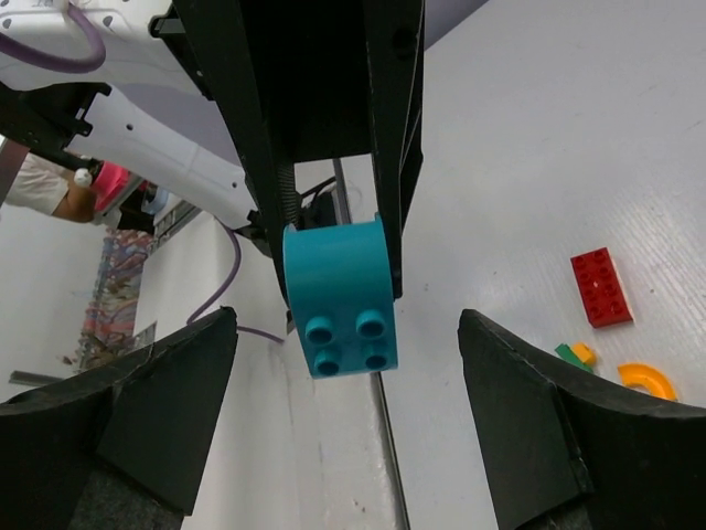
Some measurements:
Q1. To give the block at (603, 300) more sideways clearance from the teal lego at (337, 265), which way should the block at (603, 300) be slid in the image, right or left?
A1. Right.

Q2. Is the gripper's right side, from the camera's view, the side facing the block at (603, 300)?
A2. Yes.

